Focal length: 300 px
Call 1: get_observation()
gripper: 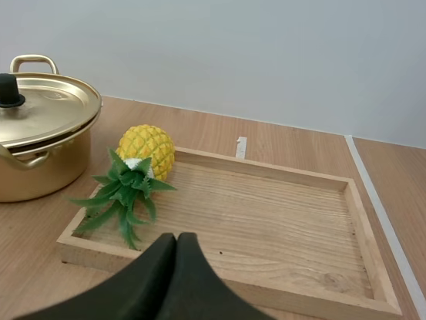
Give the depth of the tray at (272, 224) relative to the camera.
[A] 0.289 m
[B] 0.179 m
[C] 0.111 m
[A] 0.289 m

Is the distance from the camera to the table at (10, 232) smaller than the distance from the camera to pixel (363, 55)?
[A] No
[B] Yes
[B] Yes

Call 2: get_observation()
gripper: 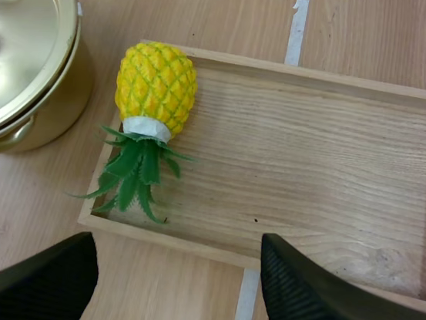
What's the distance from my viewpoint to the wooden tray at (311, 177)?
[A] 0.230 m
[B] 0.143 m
[A] 0.230 m

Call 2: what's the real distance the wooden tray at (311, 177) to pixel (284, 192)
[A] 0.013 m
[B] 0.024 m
[B] 0.024 m

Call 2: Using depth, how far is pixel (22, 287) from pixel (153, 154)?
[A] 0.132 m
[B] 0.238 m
[A] 0.132 m

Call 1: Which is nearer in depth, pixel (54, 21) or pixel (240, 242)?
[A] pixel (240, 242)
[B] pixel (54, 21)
[A] pixel (240, 242)

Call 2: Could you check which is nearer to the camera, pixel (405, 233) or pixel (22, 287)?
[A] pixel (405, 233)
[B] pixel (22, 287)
[B] pixel (22, 287)

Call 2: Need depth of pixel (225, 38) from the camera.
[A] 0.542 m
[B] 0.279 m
[B] 0.279 m

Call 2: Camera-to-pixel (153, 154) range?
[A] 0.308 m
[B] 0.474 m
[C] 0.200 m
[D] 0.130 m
[C] 0.200 m

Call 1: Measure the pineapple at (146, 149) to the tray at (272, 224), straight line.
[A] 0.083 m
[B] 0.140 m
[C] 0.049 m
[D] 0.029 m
[B] 0.140 m

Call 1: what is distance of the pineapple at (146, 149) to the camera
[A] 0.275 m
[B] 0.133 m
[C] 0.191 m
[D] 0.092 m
[A] 0.275 m

